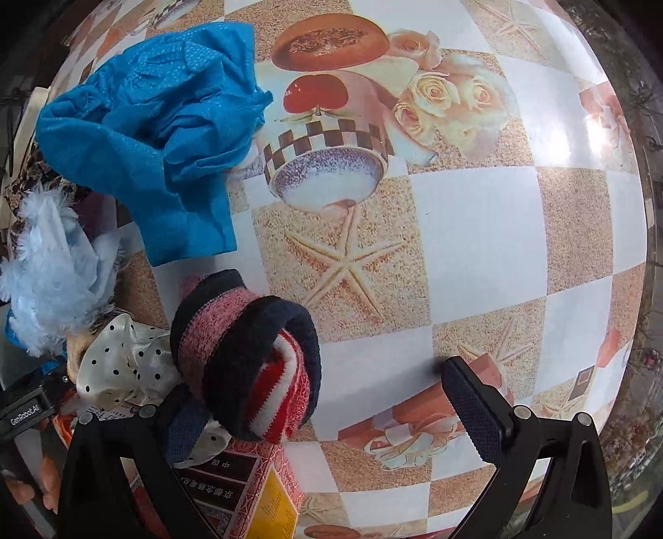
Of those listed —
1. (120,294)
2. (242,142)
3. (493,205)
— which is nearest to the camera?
(242,142)

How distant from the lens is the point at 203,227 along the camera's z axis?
0.073m

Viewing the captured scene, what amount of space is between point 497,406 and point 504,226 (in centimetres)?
7.2

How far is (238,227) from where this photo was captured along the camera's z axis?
101 millimetres

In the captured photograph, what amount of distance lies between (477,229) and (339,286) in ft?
0.204

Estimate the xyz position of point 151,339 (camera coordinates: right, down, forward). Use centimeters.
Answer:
(-8.6, 2.7, 9.6)

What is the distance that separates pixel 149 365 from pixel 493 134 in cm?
17.5

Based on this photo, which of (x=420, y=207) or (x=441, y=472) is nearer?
(x=420, y=207)

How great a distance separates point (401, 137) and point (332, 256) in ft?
0.182

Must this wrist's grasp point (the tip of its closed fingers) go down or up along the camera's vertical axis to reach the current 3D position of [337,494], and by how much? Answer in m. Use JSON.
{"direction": "down", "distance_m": 0.117}

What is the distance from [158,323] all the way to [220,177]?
3.48 inches

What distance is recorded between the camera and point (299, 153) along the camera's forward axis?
0.091m

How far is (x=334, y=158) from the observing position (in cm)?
9.1

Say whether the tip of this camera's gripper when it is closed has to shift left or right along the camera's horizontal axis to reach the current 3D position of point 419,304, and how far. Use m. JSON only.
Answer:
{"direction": "right", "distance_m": 0.034}

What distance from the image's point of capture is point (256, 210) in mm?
98

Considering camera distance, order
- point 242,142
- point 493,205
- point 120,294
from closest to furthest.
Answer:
point 242,142 < point 493,205 < point 120,294

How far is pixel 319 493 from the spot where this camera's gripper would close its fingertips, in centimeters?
11.9

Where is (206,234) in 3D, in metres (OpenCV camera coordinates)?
(-0.041, -0.016, 0.074)

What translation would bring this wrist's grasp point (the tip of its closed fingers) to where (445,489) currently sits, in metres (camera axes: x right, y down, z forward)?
(0.083, 0.118, 0.003)

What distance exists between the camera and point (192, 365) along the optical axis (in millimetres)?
66

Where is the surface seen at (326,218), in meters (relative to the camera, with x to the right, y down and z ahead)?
(-0.003, -0.025, 0.097)

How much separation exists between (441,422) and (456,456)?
4.0 cm

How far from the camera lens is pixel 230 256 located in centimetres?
10.4

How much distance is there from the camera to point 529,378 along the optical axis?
0.105 meters

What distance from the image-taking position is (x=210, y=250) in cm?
7.4

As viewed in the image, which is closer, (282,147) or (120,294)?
(282,147)

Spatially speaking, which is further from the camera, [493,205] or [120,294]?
[120,294]
